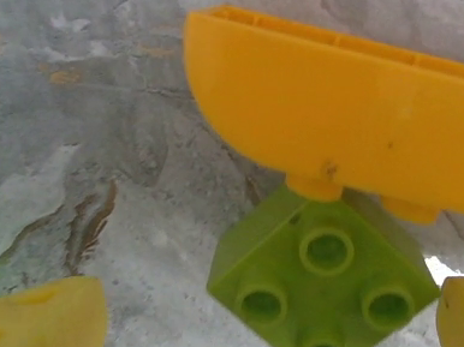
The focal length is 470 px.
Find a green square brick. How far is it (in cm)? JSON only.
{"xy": [322, 288], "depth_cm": 8.6}
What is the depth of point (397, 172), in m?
0.07
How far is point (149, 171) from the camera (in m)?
0.10
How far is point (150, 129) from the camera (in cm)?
10.0
